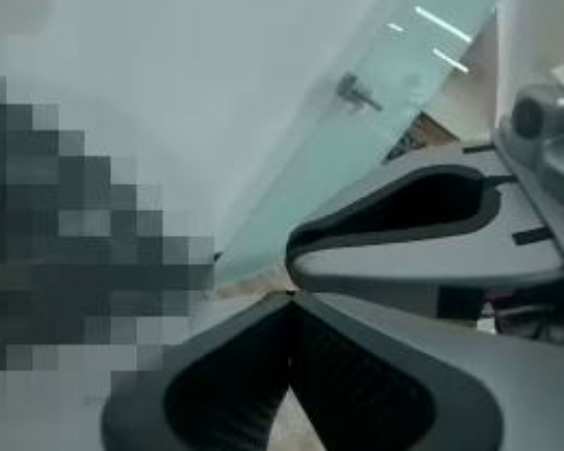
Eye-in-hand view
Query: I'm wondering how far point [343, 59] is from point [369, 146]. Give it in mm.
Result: About 546 millimetres, straight-line.
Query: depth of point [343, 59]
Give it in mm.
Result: It's 903 millimetres away.
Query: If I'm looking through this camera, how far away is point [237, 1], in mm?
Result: Looks like 565 millimetres.
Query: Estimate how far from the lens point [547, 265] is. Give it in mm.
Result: Approximately 93 millimetres.
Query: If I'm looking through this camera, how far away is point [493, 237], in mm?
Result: Roughly 108 millimetres.
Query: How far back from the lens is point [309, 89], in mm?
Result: The camera is 913 millimetres from point [309, 89].
